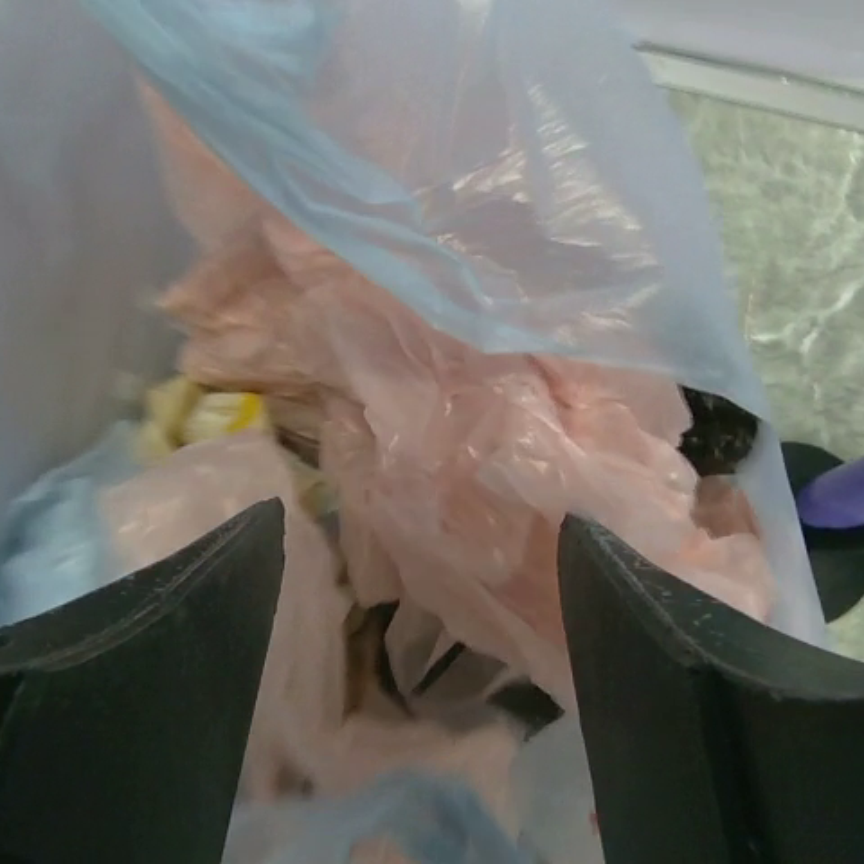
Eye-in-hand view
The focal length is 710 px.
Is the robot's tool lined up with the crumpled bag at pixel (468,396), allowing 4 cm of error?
Yes.
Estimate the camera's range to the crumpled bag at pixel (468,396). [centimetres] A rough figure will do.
Around 16 cm.
